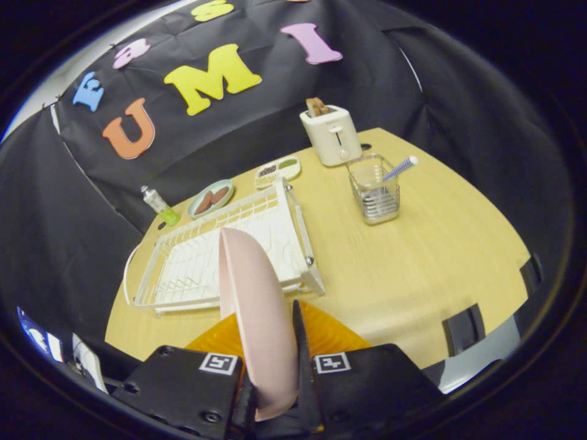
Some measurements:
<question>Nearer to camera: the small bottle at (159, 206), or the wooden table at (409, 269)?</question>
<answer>The wooden table</answer>
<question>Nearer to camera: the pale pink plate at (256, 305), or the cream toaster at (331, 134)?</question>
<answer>The pale pink plate</answer>
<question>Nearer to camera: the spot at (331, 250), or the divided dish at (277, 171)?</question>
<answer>The spot at (331, 250)</answer>
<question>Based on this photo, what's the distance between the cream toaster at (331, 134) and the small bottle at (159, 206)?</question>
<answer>64.3 cm</answer>
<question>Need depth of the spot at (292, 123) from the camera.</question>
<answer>73.4 cm</answer>
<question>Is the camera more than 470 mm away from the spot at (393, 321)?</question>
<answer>No</answer>
